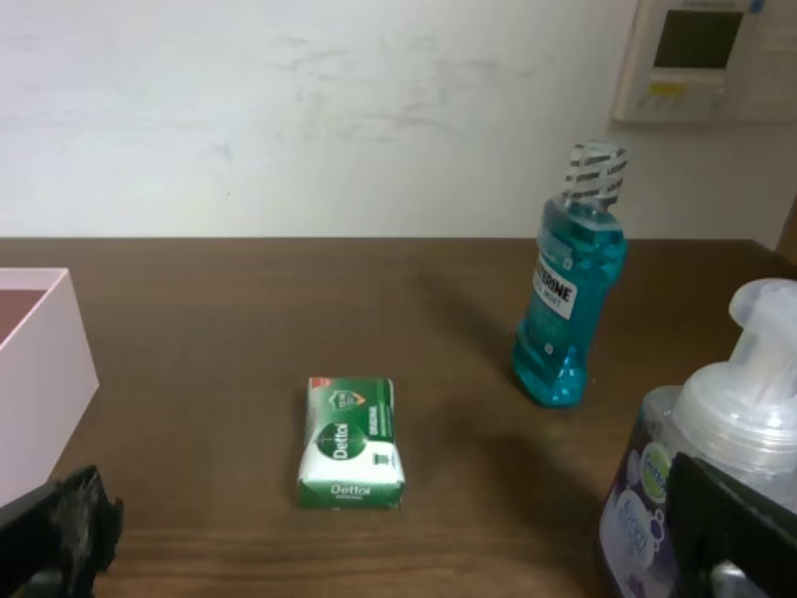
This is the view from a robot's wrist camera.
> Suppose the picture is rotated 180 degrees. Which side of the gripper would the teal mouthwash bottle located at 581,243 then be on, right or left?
Left
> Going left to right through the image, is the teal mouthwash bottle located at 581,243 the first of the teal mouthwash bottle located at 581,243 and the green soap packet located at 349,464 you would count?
No
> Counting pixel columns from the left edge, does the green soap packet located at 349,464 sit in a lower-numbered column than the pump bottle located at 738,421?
Yes
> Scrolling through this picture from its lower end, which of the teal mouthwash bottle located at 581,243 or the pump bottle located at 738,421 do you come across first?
The pump bottle
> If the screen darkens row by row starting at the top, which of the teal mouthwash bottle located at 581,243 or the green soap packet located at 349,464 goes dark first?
The teal mouthwash bottle
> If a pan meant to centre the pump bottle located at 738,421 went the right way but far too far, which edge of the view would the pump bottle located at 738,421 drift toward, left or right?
Left
